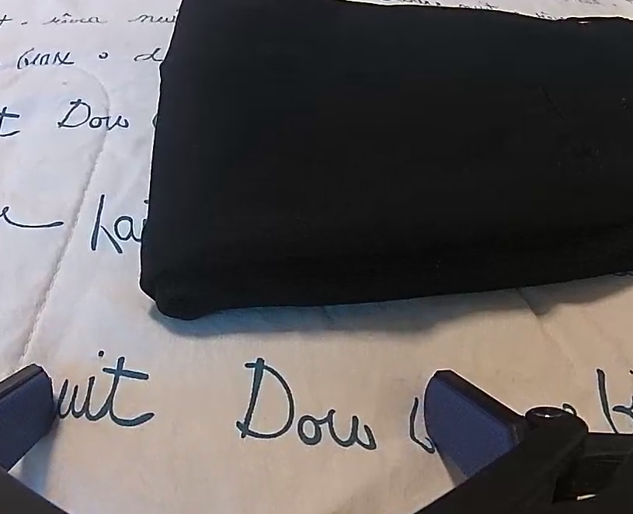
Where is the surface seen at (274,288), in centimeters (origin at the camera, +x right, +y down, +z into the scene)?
(-1.1, 0.8, 15.5)

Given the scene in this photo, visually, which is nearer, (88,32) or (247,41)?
(247,41)

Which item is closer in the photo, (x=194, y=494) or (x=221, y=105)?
(x=194, y=494)

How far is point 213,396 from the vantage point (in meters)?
0.142

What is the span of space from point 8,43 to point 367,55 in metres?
0.213

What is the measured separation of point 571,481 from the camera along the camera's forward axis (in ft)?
0.285

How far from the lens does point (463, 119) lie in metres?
0.201

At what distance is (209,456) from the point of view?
130 millimetres

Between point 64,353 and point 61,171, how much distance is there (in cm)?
8.7

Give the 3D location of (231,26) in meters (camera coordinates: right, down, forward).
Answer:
(-0.035, -0.101, 0.237)

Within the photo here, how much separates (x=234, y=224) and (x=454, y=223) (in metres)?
0.059

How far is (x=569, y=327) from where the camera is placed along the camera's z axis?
0.168 m

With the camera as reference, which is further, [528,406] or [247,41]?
[247,41]

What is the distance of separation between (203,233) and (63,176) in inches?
3.47

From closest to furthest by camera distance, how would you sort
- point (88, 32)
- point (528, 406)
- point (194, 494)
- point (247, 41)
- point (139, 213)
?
1. point (194, 494)
2. point (528, 406)
3. point (139, 213)
4. point (247, 41)
5. point (88, 32)

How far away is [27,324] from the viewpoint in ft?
0.498

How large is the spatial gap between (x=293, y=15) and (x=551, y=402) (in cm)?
20.1

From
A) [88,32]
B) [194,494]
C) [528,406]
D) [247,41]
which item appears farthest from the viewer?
[88,32]

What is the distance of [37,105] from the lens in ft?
0.778

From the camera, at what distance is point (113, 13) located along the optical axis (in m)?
0.325

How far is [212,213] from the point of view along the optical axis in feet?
0.498

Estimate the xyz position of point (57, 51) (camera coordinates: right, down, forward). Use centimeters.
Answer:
(-13.9, -11.2, 27.8)

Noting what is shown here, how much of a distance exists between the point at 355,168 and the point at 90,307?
8.8 cm
